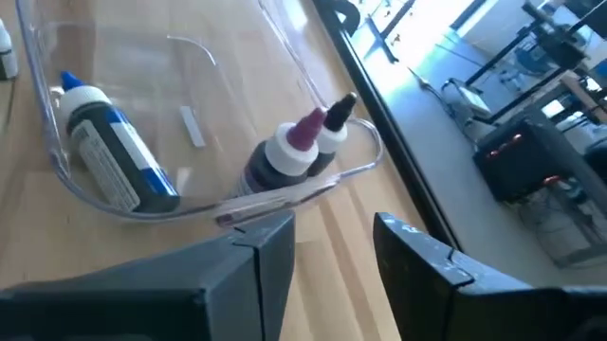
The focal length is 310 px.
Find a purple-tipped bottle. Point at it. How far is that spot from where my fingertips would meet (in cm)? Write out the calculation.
Where the fingertips would meet: pixel (338, 224), depth ≈ 10.9 cm
Purple-tipped bottle: pixel (283, 156), depth ≈ 16.3 cm
Forward = object depth − fingertip depth = 16.3 − 10.9 = 5.4 cm
Right of the fingertips ≈ -2.4 cm
Down from the fingertips ≈ -2.6 cm
Distance = √(forward² + right² + down²) = √(5.4² + (-2.4)² + (-2.6)²) = 6.5 cm
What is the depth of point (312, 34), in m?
0.48
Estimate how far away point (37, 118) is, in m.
0.20
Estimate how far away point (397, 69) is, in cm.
289.0
